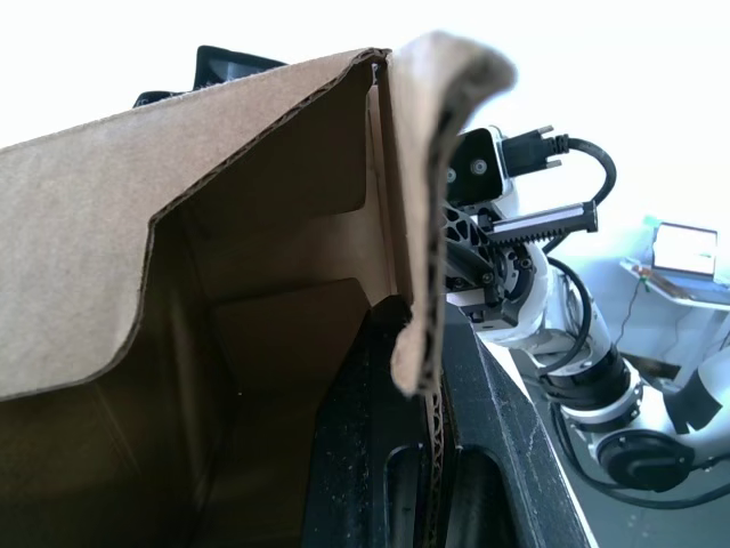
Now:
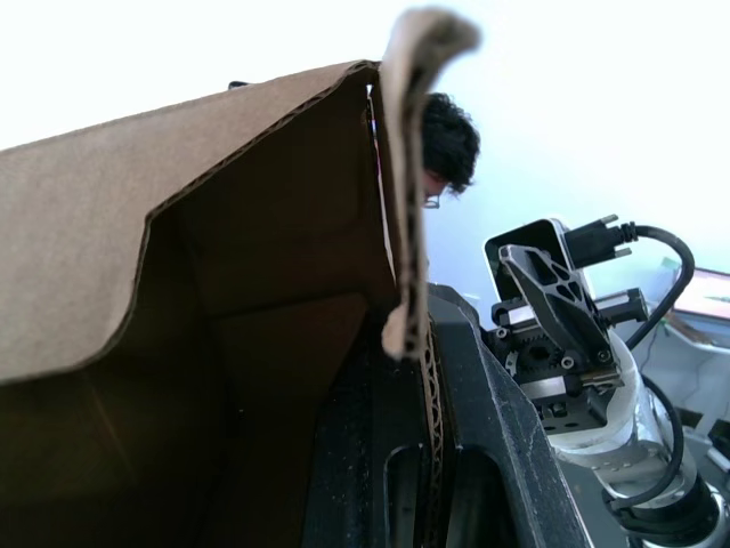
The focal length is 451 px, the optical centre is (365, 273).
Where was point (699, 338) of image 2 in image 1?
[678, 293]
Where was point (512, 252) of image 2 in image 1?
moved
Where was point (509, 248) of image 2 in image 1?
moved
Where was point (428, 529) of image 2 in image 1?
on the gripper
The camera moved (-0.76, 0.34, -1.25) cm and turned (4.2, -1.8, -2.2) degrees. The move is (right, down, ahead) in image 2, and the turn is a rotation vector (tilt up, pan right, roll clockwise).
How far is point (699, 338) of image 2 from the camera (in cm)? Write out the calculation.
Same point in image 1: (678, 293)
Lens distortion: small
Corrected for the turn = (678, 293) rotated by (-4.2, 1.8, 2.2) degrees = (700, 340)
Parallax in y = 340 - 338 = 2 px, too small to triangulate
Depth: about 113.4 cm
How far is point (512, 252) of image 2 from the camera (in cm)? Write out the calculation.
Same point in image 1: it moved, so can't triangulate
Depth: about 16.4 cm
